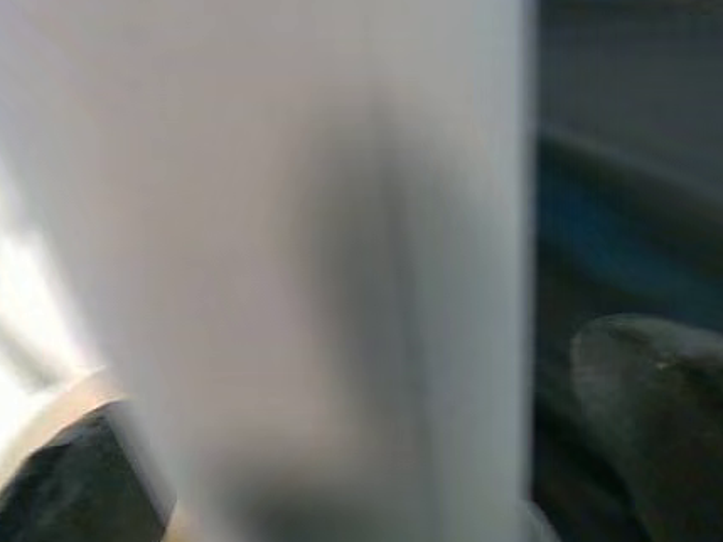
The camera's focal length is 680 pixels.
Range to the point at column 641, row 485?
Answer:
Approx. 8.3 centimeters
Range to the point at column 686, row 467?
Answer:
Approx. 7.5 centimeters
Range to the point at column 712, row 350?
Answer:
Approx. 8.1 centimeters
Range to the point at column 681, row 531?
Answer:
Approx. 7.6 centimeters
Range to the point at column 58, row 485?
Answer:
Approx. 6.6 centimeters
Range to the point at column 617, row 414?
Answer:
Approx. 9.0 centimeters
